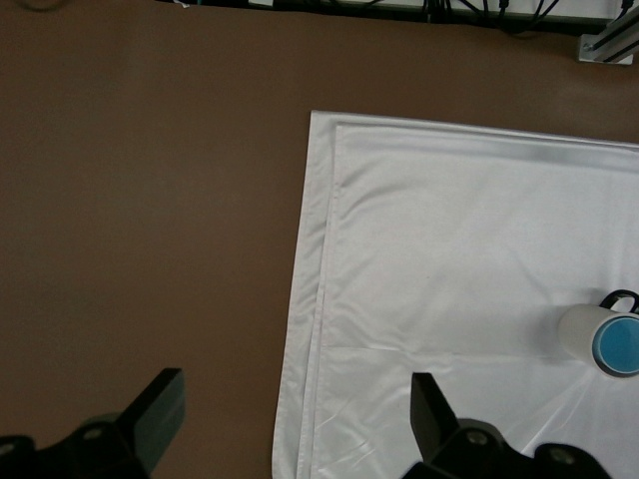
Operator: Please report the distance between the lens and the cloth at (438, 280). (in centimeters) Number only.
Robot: 61.2
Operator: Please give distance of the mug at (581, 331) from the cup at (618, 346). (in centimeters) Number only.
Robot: 4.5
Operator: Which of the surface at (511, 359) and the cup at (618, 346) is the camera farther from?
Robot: surface at (511, 359)
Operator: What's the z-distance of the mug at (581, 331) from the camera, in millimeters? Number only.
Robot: 553
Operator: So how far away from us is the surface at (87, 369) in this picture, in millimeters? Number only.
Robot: 633
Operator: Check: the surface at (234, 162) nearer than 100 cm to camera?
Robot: yes
